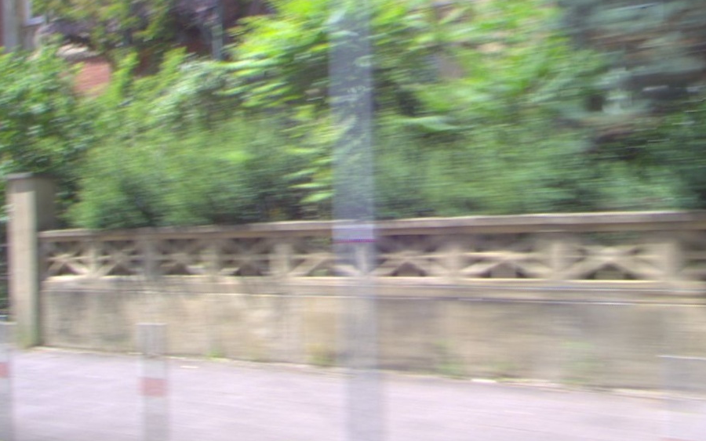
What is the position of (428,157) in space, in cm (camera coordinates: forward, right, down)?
(820, 81, -64)

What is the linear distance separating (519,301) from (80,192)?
6.43 metres

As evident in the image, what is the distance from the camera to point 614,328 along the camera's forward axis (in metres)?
6.07

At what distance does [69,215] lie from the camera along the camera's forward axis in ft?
32.1

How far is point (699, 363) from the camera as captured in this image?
227 inches

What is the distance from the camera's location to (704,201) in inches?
226

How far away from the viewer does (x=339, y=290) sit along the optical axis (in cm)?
743

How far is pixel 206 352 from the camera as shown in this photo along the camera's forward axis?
8.29 metres

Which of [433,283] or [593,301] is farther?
[433,283]

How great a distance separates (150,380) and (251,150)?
2.60m

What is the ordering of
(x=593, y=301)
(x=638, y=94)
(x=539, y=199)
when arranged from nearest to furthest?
(x=638, y=94) → (x=593, y=301) → (x=539, y=199)

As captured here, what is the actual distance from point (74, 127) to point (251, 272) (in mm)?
3876

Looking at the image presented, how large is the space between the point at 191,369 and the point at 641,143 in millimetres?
5466

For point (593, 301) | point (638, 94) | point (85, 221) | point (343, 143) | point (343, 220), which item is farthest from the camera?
point (85, 221)

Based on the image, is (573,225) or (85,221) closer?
(573,225)

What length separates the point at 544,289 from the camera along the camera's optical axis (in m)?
6.38

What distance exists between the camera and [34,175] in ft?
33.8

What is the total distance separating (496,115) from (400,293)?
2.42m

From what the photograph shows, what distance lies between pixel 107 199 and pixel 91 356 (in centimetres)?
172

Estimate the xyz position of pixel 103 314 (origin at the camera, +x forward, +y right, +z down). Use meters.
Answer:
(9.09, -2.89, 1.05)

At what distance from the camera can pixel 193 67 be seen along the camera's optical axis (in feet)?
43.5

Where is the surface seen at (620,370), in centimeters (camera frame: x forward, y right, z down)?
(606, 215, 116)

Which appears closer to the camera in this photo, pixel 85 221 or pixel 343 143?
pixel 343 143
